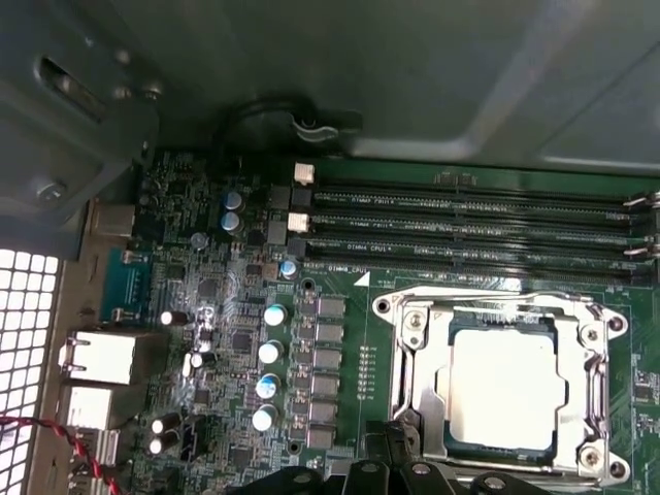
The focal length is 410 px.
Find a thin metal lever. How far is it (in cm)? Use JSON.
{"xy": [497, 296], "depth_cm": 16.7}
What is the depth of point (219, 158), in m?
0.17
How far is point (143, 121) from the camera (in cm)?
13.9
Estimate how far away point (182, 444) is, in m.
0.16
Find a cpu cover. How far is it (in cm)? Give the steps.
Pixel: (419, 361)
Endpoints: (392, 379), (607, 391)
Span in pixels = sqrt((607 - 392)^2 + (391 - 379)^2) = 215 px
Physical span: about 8.3 cm
Distance from the camera = focal length * physical span / span in pixels = 410 * 8.3 / 215 = 15.8 cm
